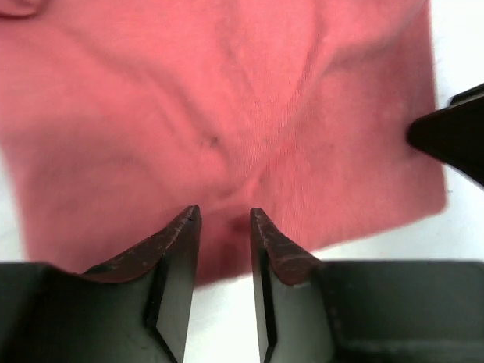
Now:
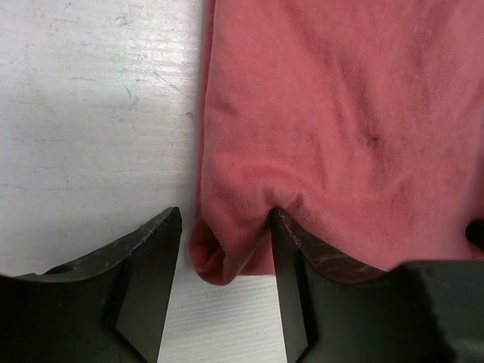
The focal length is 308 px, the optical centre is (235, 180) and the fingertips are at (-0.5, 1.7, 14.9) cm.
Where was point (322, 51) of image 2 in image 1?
[126, 66]
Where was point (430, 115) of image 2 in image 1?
[259, 103]
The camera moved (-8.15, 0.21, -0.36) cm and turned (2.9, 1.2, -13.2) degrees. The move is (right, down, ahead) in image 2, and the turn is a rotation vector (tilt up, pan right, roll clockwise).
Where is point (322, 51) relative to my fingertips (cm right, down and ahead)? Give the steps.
Match in image 1: (126, 66)
Lens distortion: small
With the camera's turn undone = (126, 66) rotated by (-2.9, -1.2, 13.2) degrees = (148, 60)
Parallax in x = 148 - 322 = -174 px
Pixels from centre = 148 - 235 = -87 px
Depth = (focal length * move right - pixels from centre * move ahead) / parallax = (308 * (-8.15) - (-87) * (-0.36)) / (-174) = (-2510.2 - 31.32) / (-174) = -2541.52 / (-174) = 14.6 cm
Right of the camera = (x - centre x) * depth / focal length = (322 - 235) * 14.6 / 308 = 4.1 cm
Down from the camera = (y - centre y) * depth / focal length = (51 - 180) * 14.6 / 308 = -6.1 cm
From the fingertips = (right, down, depth) - fingertips = (4.1, -6.1, 14.6) - (-0.5, 1.7, 14.9) = (4.6, -7.8, -0.3) cm
Between the fingers? no
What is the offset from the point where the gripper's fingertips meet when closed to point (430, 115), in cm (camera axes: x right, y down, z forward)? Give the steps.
Match in image 1: (259, 103)
Lens distortion: small
With the camera's turn undone = (259, 103) rotated by (-2.9, -1.2, 13.2) degrees = (267, 126)
Parallax in x = 267 - 430 = -163 px
Pixels from centre = 267 - 235 = 32 px
Depth = (focal length * move right - pixels from centre * move ahead) / parallax = (308 * (-8.15) - 32 * (-0.36)) / (-163) = (-2510.2 - (-11.52)) / (-163) = -2498.68 / (-163) = 15.3 cm
Right of the camera = (x - centre x) * depth / focal length = (430 - 235) * 15.3 / 308 = 9.7 cm
Down from the camera = (y - centre y) * depth / focal length = (115 - 180) * 15.3 / 308 = -3.2 cm
From the fingertips = (right, down, depth) - fingertips = (9.7, -3.2, 15.3) - (-0.5, 1.7, 14.9) = (10.2, -4.9, 0.4) cm
Between the fingers? no
